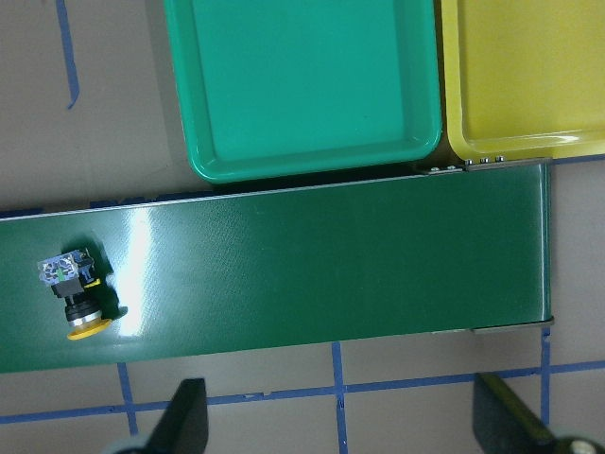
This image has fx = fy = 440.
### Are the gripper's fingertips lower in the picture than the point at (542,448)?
no

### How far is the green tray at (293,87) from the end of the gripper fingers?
~352 millimetres

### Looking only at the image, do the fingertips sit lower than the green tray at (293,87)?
yes

